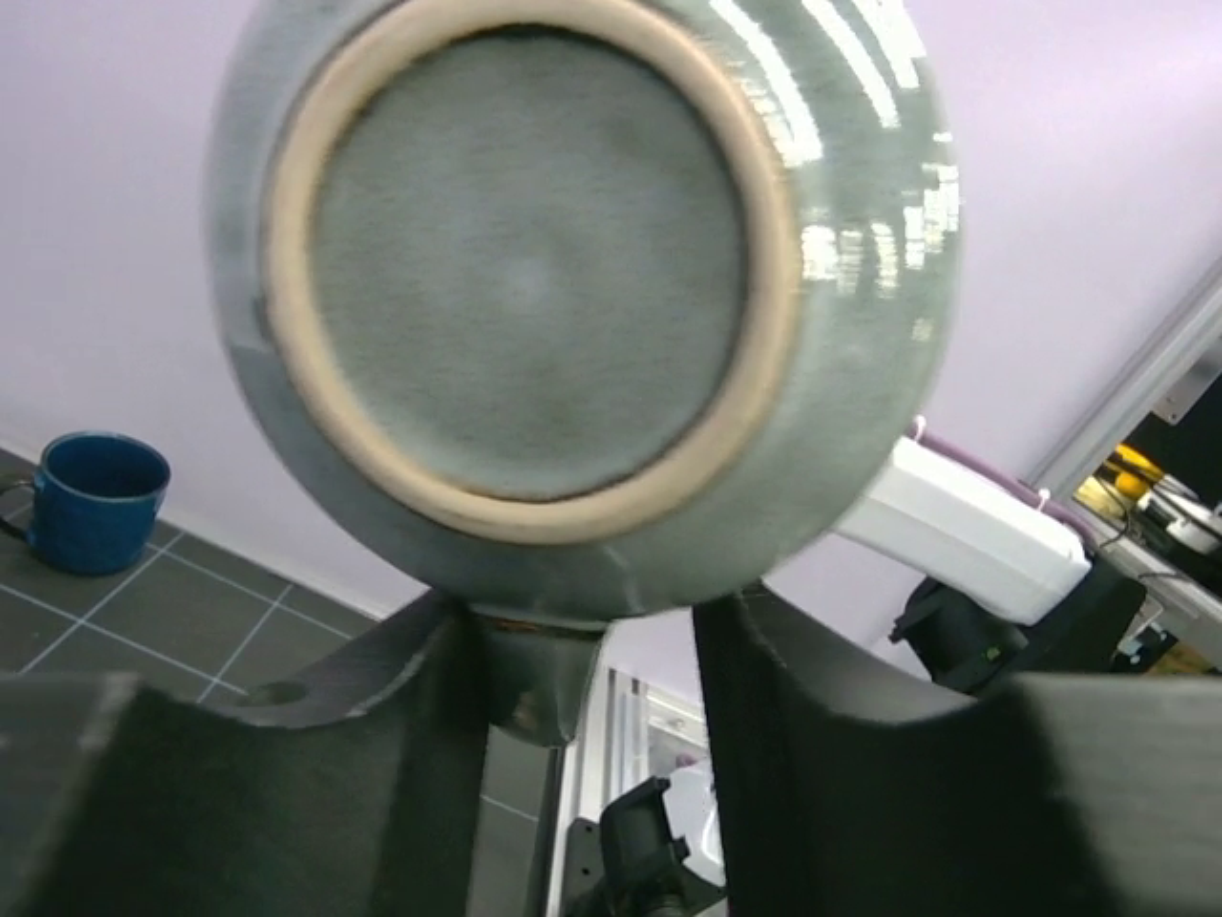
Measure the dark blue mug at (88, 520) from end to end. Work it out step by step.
Physical span ≈ 11.9 cm
Edge pixels: (73, 574), (113, 435)
Span in pixels = √((113 - 73)² + (574 - 435)²) = 145 px
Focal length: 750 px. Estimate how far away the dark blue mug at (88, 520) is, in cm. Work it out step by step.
Distance from the camera = focal length × physical span / span in pixels = 750 × 11.9 / 145 = 61.6 cm
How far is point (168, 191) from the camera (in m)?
0.631
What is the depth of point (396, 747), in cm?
6.6
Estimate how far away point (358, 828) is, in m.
0.056
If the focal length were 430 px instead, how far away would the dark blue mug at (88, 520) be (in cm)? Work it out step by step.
Distance from the camera = focal length × physical span / span in pixels = 430 × 11.9 / 145 = 35.3 cm
